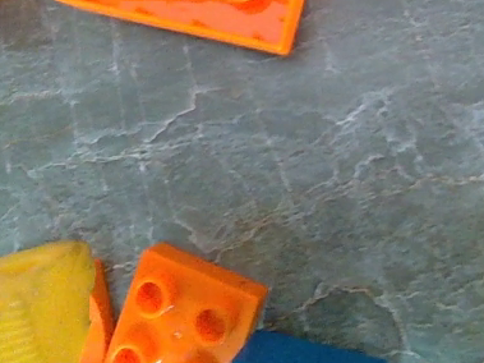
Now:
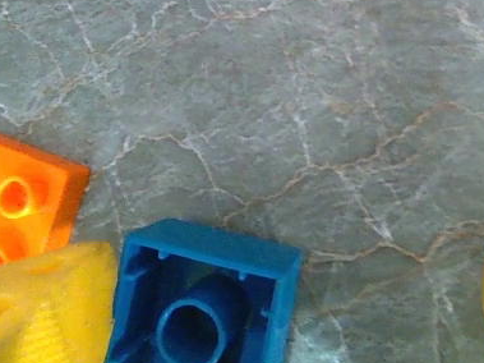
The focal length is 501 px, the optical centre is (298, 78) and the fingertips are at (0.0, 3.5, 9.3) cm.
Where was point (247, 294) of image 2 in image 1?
out of view
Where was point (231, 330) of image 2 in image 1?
out of view
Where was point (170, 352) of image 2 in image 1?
out of view
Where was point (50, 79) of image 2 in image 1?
[243, 211]
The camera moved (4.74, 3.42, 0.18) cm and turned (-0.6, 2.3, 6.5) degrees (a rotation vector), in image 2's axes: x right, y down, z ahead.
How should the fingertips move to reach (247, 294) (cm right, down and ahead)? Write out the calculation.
Same point in image 1: out of view, so can't triangulate
Depth by eye ≈ 10.6 cm
Right of the camera = (x - centre x) * depth / focal length = (247 - 298) * 10.6 / 501 = -1.1 cm
Down from the camera = (y - centre y) * depth / focal length = (294 - 78) * 10.6 / 501 = 4.6 cm
Offset = (right, down, depth) - fingertips = (-1.1, 4.6, 10.6) - (0.0, 3.5, 9.3) = (-1.1, 1.1, 1.3) cm
If I closed now, would that point be between the fingertips? maybe
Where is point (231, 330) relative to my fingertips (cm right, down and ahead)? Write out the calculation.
Same point in image 1: out of view, so can't triangulate
Depth by eye ≈ 9.6 cm
Right of the camera = (x - centre x) * depth / focal length = (231 - 298) * 9.6 / 501 = -1.3 cm
Down from the camera = (y - centre y) * depth / focal length = (330 - 78) * 9.6 / 501 = 4.8 cm
Offset = (right, down, depth) - fingertips = (-1.3, 4.8, 9.6) - (0.0, 3.5, 9.3) = (-1.3, 1.3, 0.3) cm
If I closed now, would that point be between the fingertips? maybe
